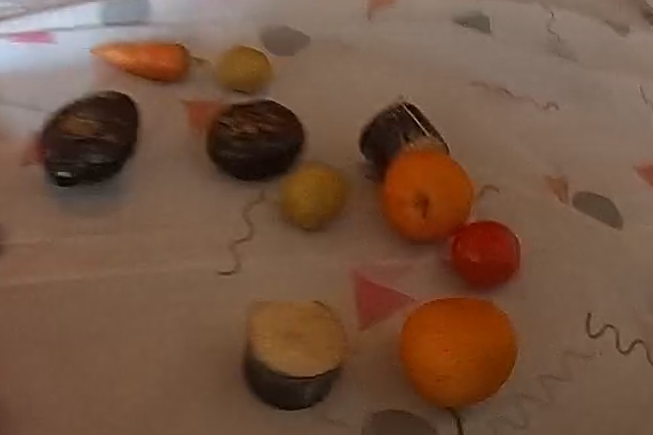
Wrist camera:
> If the carrot and the cut dark-skinned chunk were towed in a line straight toward the camera, would the cut dark-skinned chunk be in front?
Options: no | yes
yes
> In a NumPy image array indexed as img[row, col] with row 0 at the top, is the row index of the red tomato at <487, 254> smaller than that of the carrot?
Options: no | yes
no
> If this picture were projected onto a translucent screen, which side would the large orange at <457, 349> be on for someone watching from behind it: right or left?
Options: left | right
left
> Within the frame, could more equal-width items be lined up side by side to the right of the carrot than to its left?
Options: yes | no
yes
> Would a coin placed midway between the large orange at <457, 349> and the cut dark-skinned chunk be on the right of the cut dark-skinned chunk in the photo?
Options: no | yes
yes
> The gripper is over the red tomato at <487, 254> and must go to the carrot. Which way across the image should it move, right or left?
Options: left | right
left
